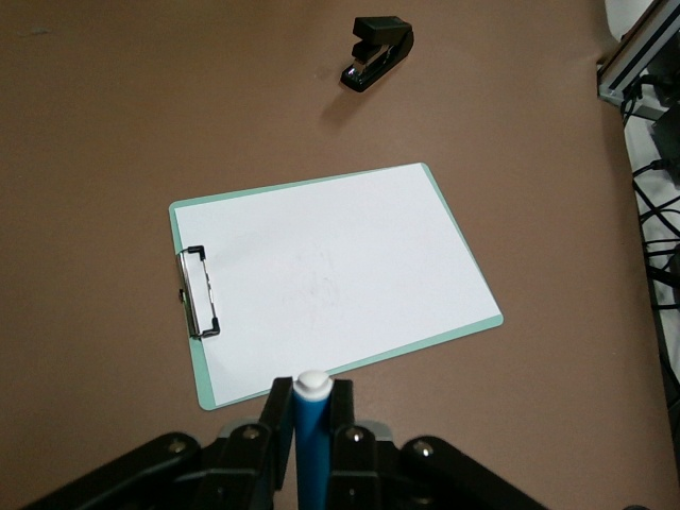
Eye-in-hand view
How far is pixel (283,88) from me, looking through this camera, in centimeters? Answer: I'd say 55.0 centimeters.
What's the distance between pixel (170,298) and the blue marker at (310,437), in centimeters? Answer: Around 28.5 centimeters.
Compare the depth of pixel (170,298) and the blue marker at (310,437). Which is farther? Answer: Pixel (170,298) is further away.
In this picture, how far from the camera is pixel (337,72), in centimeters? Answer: Looks like 58.2 centimeters.
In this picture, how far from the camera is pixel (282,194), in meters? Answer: The depth is 0.465 meters.
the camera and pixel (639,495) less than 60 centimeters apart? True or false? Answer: True
